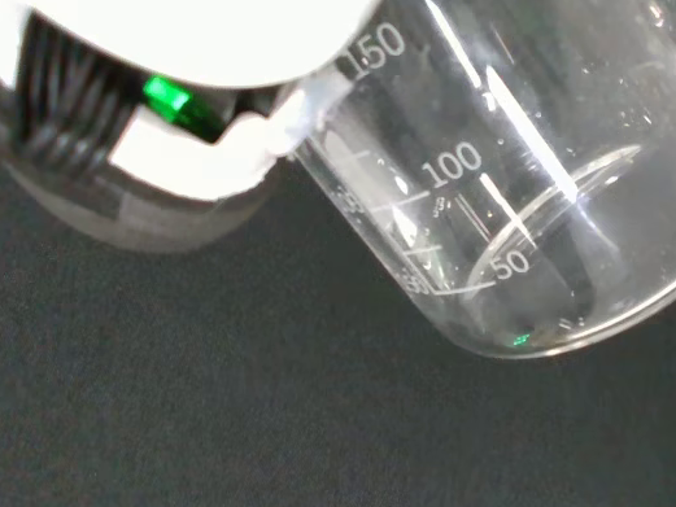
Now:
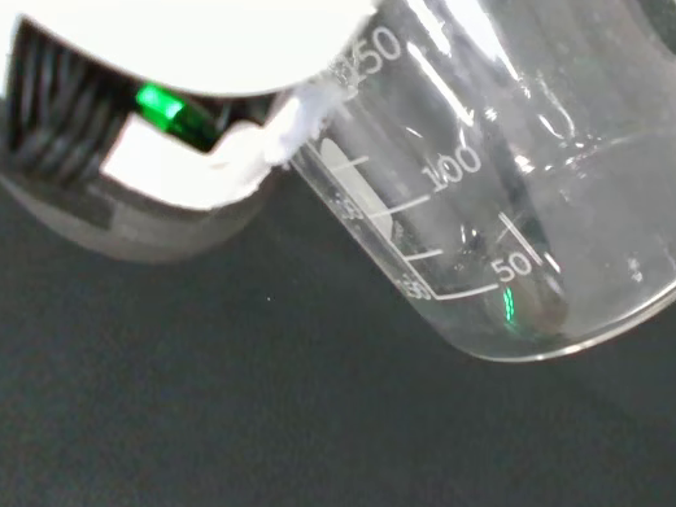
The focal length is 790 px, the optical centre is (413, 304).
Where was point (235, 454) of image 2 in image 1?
[278, 293]
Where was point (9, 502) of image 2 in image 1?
[61, 355]
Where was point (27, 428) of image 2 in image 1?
[65, 282]
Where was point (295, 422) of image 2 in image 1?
[334, 257]
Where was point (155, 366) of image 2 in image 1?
hidden
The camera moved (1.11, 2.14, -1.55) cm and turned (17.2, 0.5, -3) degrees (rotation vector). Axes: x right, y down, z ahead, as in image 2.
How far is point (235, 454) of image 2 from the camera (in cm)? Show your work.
In image 1: (278, 293)
Lens distortion: small
With the camera's turn undone = (278, 293) rotated by (-17.2, -0.5, 3) degrees = (260, 529)
Disparity in y = 529 − 454 = 75 px
Pixels from centre = 529 − 304 = 225 px
Depth = (focal length × move down − pixels from centre × move ahead) ÷ disparity = (790 × 2.14 − 225 × (-1.55)) ÷ 75 = (1690.6 − (-348.75)) ÷ 75 = 2039.35 ÷ 75 = 27.2 cm
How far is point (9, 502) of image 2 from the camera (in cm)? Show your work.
In image 1: (61, 355)
Lens distortion: small
With the camera's turn undone = (61, 355) rotated by (-17.2, -0.5, 3) degrees = (21, 585)
Disparity in y = 585 − 502 = 83 px
Pixels from centre = 585 − 304 = 281 px
Depth = (focal length × move down − pixels from centre × move ahead) ÷ disparity = (790 × 2.14 − 281 × (-1.55)) ÷ 83 = (1690.6 − (-435.55)) ÷ 83 = 2126.15 ÷ 83 = 25.6 cm
